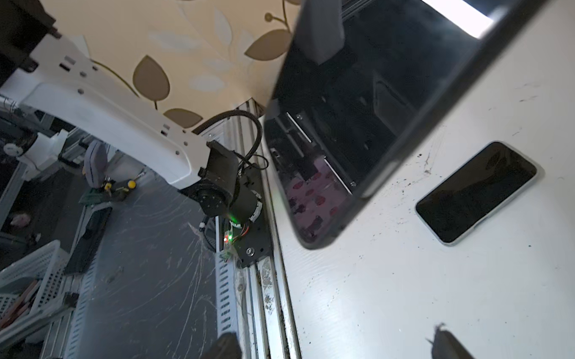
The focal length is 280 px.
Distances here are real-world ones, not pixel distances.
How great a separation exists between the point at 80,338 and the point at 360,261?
60.5cm

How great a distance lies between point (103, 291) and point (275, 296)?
44.5 cm

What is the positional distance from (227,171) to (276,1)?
14.66 inches

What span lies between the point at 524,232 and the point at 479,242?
5.1 cm

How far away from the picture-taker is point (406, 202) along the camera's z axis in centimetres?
39.5

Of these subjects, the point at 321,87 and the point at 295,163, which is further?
the point at 295,163

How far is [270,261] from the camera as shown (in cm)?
47.7

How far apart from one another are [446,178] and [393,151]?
1.201 feet

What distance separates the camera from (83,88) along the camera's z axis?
1.115ft

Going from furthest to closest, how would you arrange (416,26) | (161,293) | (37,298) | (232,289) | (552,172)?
1. (37,298)
2. (161,293)
3. (232,289)
4. (552,172)
5. (416,26)

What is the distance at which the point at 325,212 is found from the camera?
4.15 inches

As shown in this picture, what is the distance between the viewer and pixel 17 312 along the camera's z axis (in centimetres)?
100.0

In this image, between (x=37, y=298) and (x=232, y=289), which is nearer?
(x=232, y=289)

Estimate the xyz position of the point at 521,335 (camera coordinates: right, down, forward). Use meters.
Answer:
(0.244, 0.153, 0.256)

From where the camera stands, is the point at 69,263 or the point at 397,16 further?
the point at 69,263

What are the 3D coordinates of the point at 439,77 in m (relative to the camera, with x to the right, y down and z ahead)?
(0.035, -0.022, 0.060)

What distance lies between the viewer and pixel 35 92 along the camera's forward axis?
32.1cm

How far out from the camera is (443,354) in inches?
3.05

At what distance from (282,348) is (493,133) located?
41.6cm

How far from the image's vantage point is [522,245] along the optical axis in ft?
0.954

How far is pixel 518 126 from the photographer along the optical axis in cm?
35.6

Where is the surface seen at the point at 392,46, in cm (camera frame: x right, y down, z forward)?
(2.8, -3.3, 7.3)

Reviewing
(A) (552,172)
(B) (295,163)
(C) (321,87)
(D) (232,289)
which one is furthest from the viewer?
(D) (232,289)
